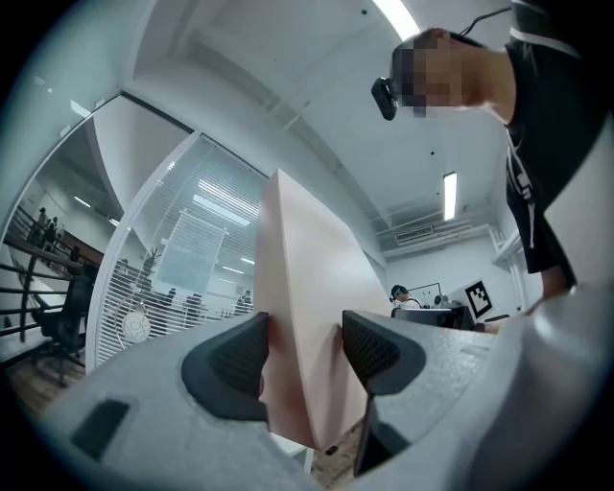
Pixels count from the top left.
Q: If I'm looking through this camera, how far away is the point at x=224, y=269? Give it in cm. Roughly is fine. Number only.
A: 86
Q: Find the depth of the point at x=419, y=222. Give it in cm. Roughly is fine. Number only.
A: 303
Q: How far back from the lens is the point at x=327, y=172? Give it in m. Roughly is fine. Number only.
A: 2.30
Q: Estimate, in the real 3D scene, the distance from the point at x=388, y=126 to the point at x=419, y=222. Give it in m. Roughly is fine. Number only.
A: 2.52
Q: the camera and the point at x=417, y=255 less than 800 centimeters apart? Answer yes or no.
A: Yes.
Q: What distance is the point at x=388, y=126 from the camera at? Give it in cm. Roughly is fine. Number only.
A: 149
